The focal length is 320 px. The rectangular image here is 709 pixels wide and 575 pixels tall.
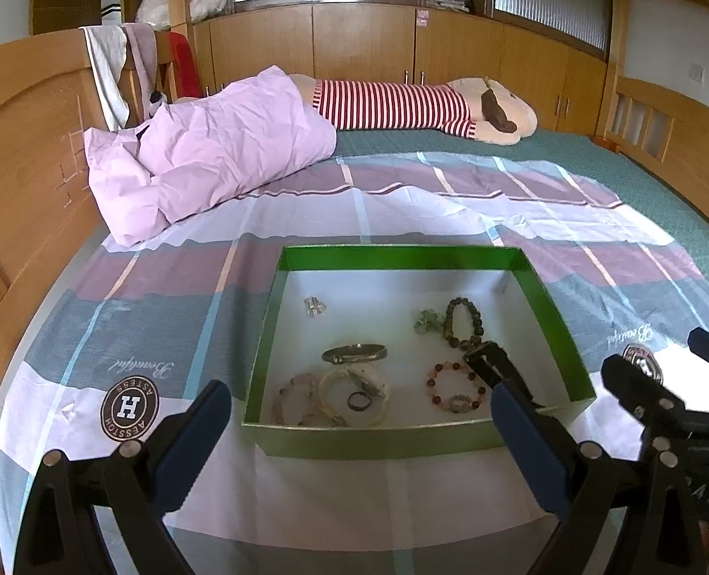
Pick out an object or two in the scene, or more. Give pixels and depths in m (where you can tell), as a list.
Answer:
- pink pillow (203,153): 0.526 m
- white bangle (355,396)
- shallow green box (375,440): 0.206 m
- black strap (490,364): 0.274 m
- striped plush toy (412,106): 0.913 m
- silver bangle (355,352)

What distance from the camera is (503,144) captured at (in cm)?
88.5

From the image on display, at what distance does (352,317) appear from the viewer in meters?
0.36

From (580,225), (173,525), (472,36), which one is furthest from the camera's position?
(472,36)

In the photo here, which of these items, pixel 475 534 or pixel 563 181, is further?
pixel 563 181

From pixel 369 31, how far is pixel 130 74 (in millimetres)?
832

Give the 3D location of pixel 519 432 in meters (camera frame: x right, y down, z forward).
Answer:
(0.047, 0.042, 0.077)

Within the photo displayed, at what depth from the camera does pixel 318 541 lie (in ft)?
0.62

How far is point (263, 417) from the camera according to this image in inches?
9.55

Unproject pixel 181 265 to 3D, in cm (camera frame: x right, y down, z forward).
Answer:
(-26.1, -3.3, 43.4)

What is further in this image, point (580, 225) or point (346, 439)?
point (580, 225)

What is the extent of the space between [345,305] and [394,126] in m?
0.80

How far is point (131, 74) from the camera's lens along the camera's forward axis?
529mm

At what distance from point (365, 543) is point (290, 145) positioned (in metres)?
0.66

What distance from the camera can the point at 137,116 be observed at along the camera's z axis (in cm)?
61.0

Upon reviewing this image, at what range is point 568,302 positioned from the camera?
14.58 inches

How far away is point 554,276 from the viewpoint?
0.40 meters

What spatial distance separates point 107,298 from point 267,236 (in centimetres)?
27.8
